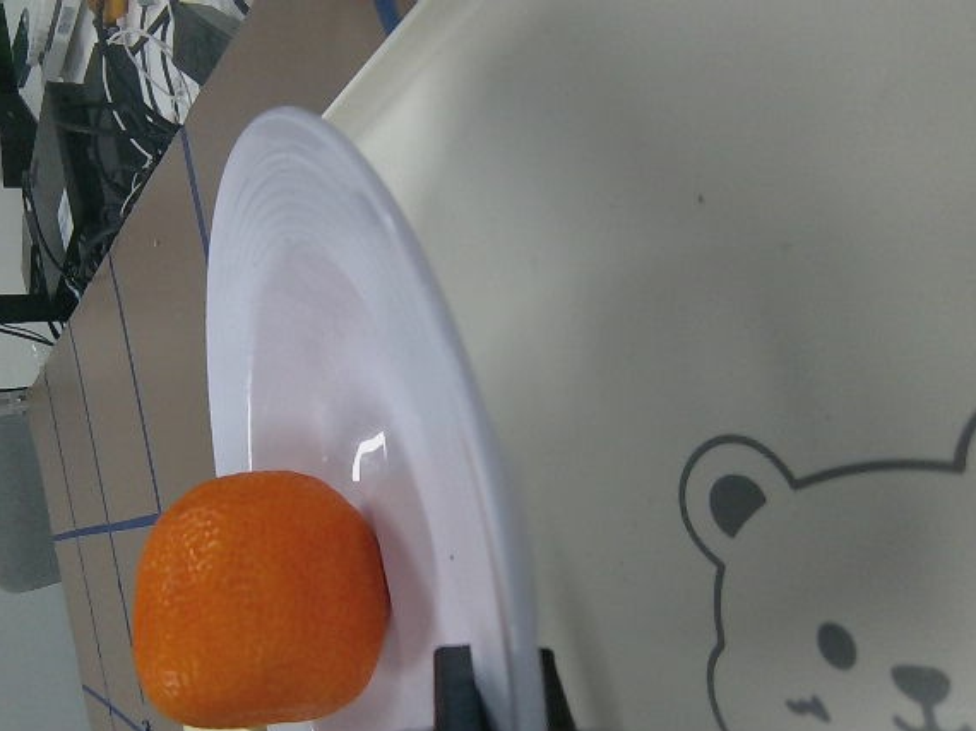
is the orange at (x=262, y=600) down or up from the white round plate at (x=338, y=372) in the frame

down

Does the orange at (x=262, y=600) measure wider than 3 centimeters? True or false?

true

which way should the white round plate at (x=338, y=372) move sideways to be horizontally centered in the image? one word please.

right

